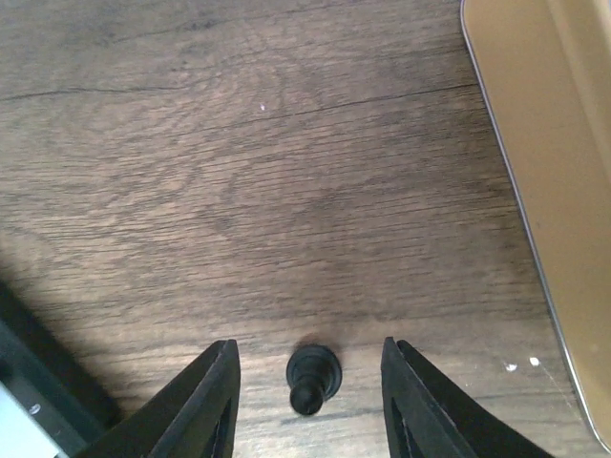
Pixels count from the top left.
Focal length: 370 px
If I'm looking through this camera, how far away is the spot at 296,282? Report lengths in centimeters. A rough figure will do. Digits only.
14

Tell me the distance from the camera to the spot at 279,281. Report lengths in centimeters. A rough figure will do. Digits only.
14

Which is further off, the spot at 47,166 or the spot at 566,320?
spot at 47,166

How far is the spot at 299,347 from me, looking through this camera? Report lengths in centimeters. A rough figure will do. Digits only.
14

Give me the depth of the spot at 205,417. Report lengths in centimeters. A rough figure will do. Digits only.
7

